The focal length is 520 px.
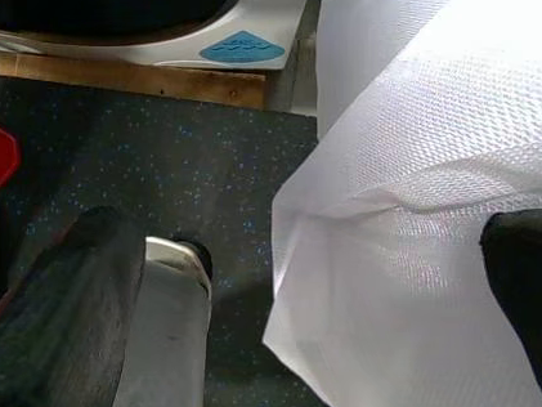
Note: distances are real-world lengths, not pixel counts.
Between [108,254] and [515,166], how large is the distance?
0.238 feet

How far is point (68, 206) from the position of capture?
2.060 ft

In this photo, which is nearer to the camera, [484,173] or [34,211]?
[484,173]

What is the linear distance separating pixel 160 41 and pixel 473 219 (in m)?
0.52

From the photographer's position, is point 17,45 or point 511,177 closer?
point 511,177

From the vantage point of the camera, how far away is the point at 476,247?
0.12 m

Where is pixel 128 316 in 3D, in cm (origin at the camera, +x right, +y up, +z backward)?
(-2.4, -1.9, -8.8)

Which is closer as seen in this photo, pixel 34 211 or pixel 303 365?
pixel 303 365

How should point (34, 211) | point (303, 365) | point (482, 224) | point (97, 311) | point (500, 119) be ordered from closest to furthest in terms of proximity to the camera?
point (97, 311), point (500, 119), point (482, 224), point (303, 365), point (34, 211)

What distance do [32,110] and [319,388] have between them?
21.01 inches

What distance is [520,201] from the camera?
10.4 cm

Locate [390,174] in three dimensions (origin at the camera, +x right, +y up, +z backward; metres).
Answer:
(0.028, 0.007, -0.125)

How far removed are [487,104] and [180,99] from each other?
0.57 metres

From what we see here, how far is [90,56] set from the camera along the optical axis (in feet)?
2.19

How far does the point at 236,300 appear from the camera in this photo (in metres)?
0.64

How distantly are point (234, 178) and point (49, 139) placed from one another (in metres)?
0.24

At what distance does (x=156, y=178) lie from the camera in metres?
0.63

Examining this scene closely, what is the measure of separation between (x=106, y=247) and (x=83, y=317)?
1.4 centimetres

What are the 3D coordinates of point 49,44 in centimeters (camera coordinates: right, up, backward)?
(-28.1, 20.2, -63.3)

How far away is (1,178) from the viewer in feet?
2.01

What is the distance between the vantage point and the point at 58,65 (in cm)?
68.7

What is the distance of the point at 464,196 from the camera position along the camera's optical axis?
113mm

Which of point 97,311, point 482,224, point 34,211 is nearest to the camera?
point 97,311
